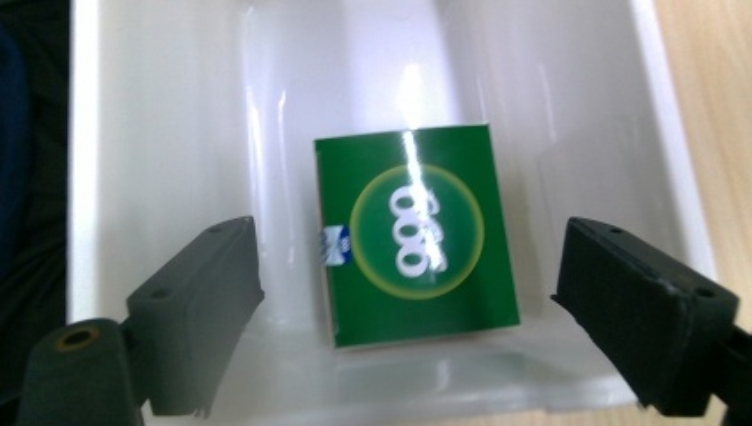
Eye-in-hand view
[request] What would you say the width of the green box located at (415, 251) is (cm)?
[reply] roughly 7.2 centimeters
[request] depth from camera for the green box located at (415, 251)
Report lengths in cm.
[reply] roughly 15.1 centimeters
